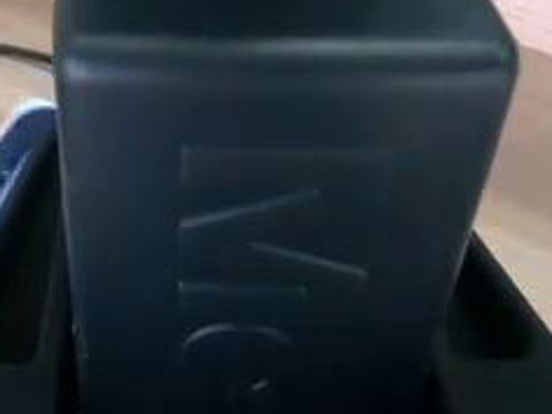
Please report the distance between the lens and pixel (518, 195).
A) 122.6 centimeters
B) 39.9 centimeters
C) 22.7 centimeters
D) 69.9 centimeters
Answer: B
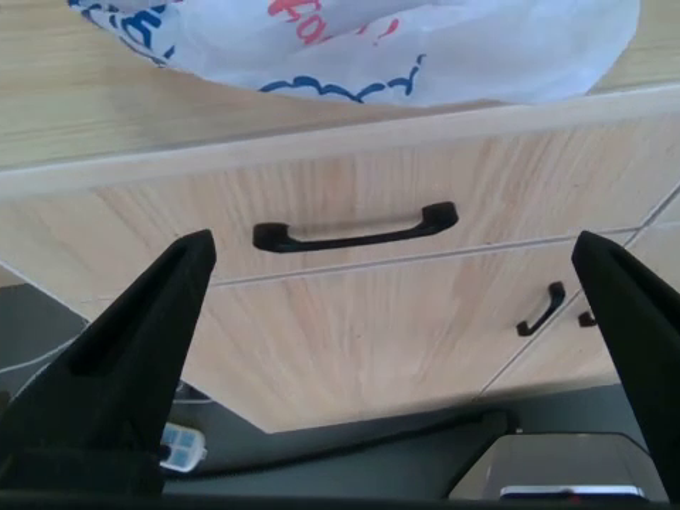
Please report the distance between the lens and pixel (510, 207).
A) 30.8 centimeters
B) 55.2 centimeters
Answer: A
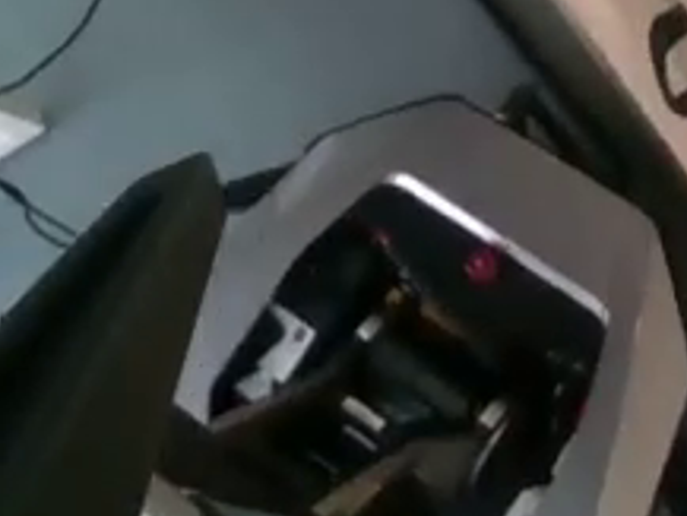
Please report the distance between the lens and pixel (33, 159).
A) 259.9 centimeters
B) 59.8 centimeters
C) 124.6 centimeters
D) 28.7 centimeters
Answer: C
